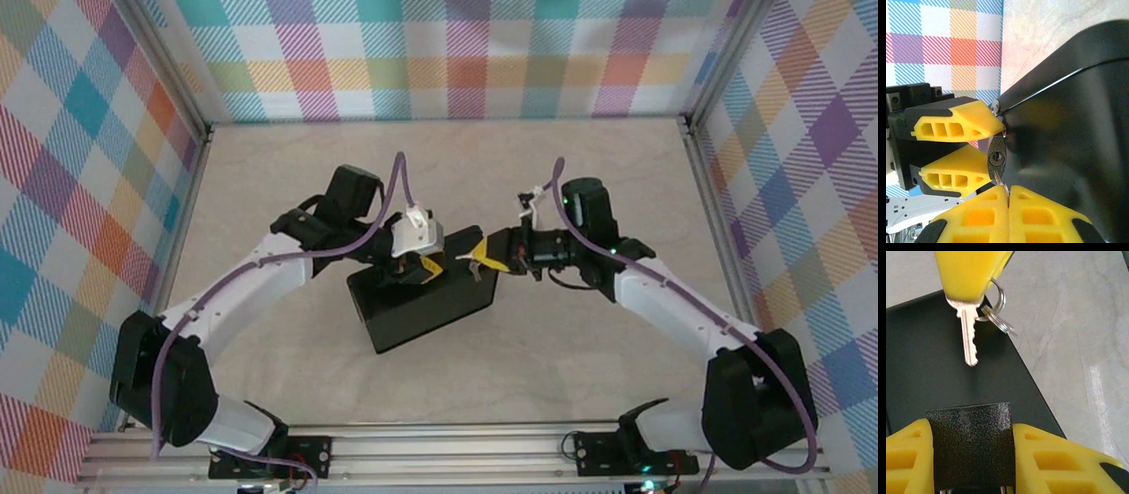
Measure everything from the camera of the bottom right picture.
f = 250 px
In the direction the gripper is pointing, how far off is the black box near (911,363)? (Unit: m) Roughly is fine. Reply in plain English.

The forward distance from the fingertips along the approach axis to the black box near (911,363) is 0.04 m.

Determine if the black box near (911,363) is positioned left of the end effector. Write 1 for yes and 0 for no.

1

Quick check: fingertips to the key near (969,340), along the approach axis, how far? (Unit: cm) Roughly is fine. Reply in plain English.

In the gripper's forward direction, the gap from the tips to the key near (969,340) measures 2 cm.

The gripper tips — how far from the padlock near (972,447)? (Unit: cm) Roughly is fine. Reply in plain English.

The distance separating the padlock near (972,447) from the fingertips is 1 cm.

